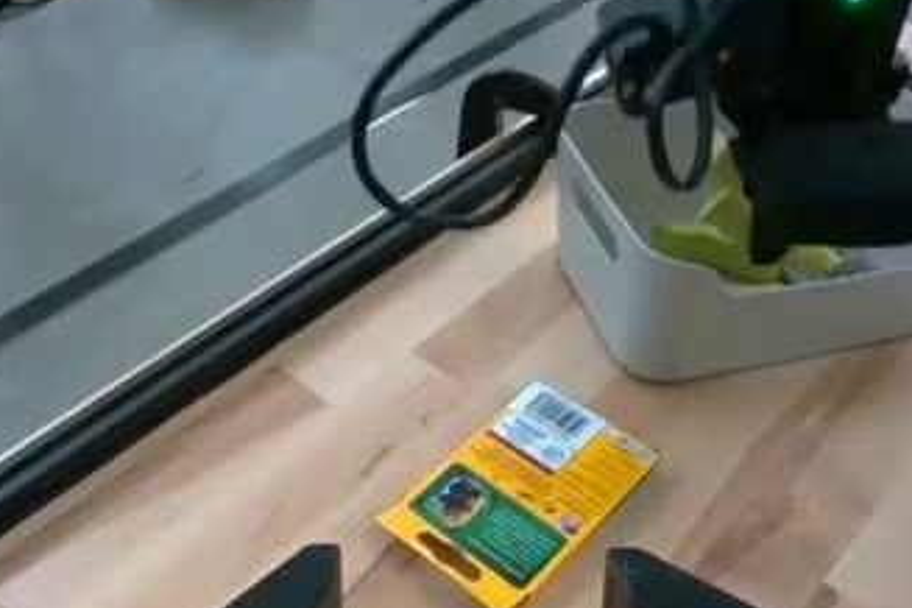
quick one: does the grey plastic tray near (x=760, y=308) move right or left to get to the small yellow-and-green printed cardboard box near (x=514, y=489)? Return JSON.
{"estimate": "left"}

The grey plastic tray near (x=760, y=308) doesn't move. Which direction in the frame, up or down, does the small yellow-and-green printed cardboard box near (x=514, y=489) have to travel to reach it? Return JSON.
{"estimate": "up"}

